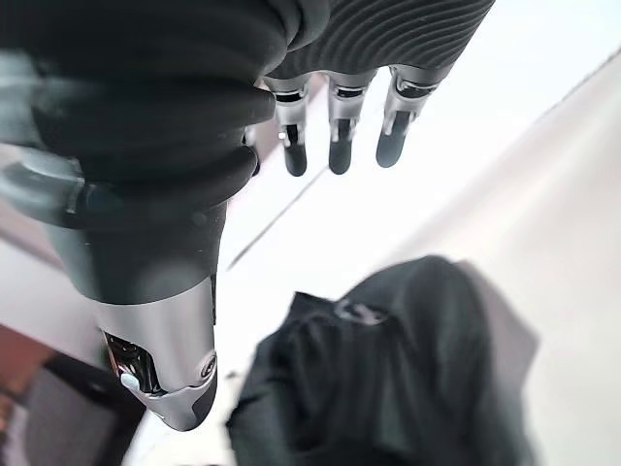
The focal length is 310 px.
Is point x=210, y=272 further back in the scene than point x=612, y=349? No.
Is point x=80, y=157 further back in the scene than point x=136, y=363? No.
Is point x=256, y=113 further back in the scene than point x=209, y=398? No.
